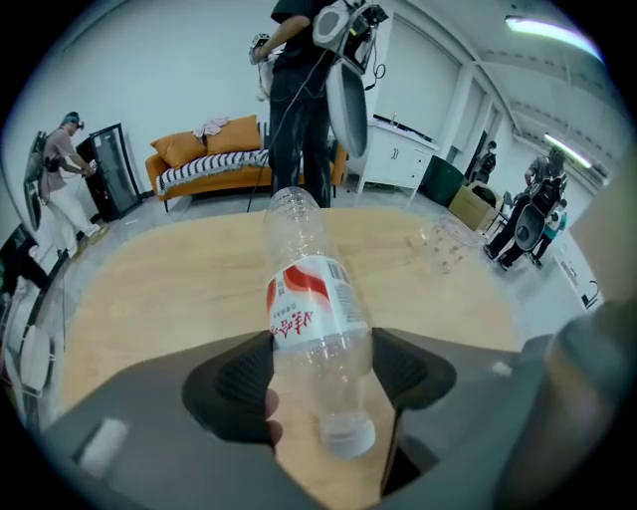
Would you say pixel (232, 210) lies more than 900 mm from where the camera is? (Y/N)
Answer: Y.
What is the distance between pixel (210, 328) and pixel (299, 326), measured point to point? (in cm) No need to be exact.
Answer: 15 cm.
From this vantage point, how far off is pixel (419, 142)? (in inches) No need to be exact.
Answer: 51 in.
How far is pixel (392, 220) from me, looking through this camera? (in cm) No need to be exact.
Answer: 38 cm.
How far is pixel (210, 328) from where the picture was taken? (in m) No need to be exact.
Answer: 0.15 m.
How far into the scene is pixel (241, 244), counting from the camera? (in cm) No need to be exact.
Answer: 25 cm.
